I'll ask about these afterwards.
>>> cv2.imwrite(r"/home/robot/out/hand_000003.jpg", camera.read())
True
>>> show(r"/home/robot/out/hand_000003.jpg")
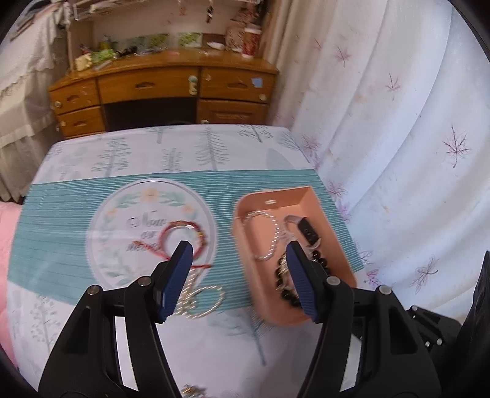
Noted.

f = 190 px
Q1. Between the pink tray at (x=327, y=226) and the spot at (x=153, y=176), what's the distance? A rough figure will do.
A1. 296 mm

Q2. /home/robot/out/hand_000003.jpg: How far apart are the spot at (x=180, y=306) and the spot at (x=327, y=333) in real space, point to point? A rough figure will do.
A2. 198 mm

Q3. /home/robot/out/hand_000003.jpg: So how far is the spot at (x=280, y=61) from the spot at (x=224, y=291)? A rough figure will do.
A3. 934 mm

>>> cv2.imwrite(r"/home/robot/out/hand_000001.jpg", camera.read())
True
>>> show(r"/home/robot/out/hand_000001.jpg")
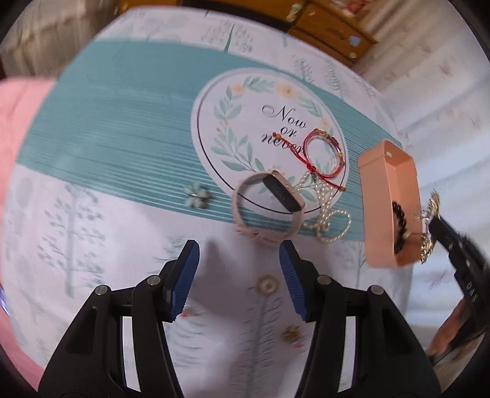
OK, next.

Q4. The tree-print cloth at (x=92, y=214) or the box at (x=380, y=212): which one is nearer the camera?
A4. the tree-print cloth

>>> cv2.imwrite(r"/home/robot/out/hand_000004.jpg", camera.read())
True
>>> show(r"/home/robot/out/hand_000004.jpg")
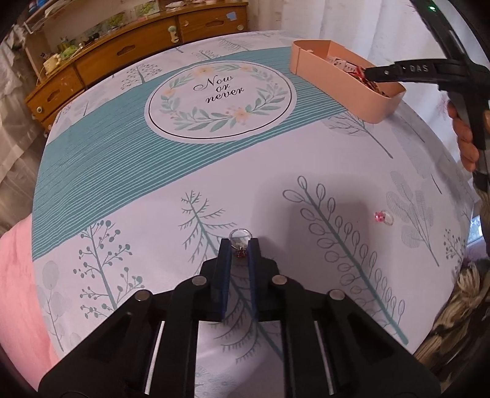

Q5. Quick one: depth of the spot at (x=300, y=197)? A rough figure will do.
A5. 148 mm

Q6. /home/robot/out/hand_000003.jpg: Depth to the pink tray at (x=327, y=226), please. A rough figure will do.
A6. 248 mm

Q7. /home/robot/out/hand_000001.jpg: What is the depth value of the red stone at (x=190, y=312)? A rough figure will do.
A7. 132 mm

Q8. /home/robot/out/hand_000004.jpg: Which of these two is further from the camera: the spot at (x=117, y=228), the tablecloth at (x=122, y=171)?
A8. the tablecloth at (x=122, y=171)

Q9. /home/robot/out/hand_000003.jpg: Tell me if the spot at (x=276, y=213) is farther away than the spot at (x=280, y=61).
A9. nope

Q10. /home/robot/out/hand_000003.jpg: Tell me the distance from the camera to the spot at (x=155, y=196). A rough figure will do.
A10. 283 mm

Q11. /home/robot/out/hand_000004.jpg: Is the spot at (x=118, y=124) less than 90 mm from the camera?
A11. nope

